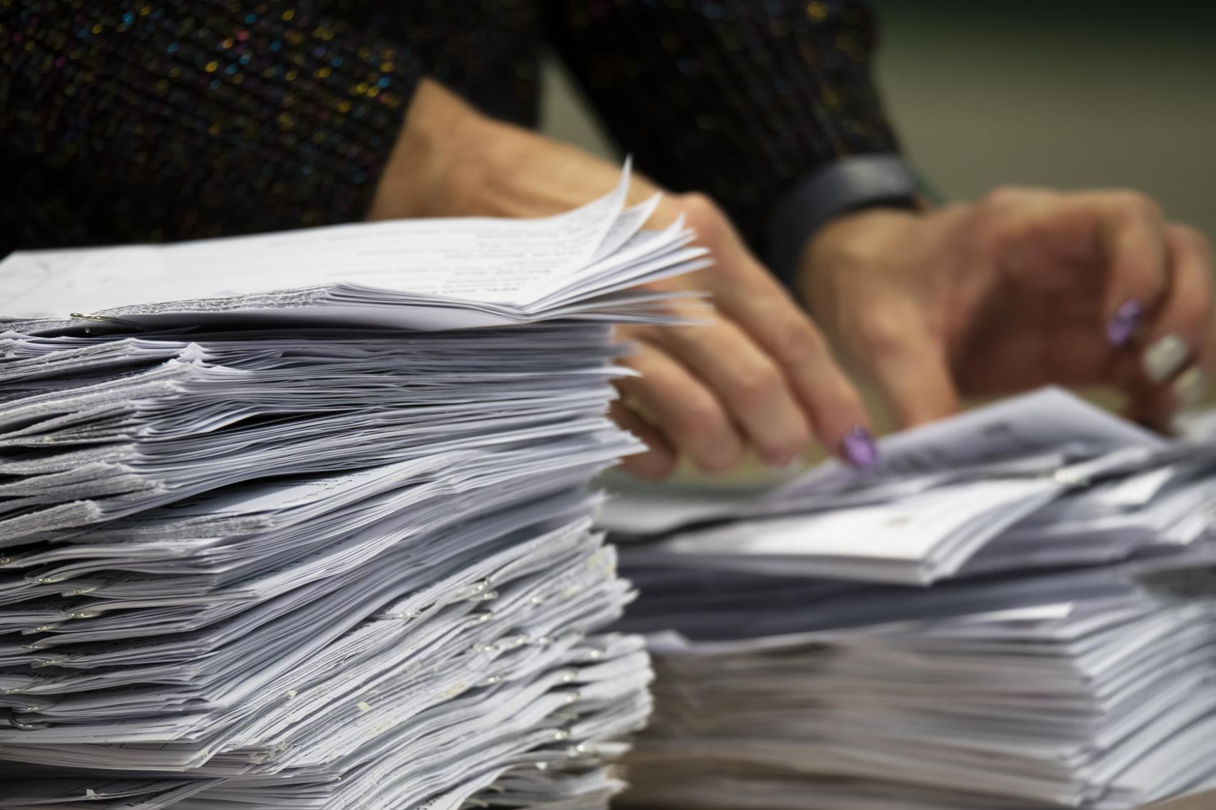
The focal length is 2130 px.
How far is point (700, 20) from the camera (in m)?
0.79
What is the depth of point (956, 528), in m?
0.58
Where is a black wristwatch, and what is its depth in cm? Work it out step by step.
Position in the image: (835, 202)
Edges: (767, 244), (904, 160)
Apparent size = √((904 - 767)² + (244 - 160)²) = 161 px
True size ≈ 6.0 cm
Distance = focal length · true size / apparent size = 2130 · 6.0 / 161 = 79.4 cm
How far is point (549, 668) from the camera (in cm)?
53.1
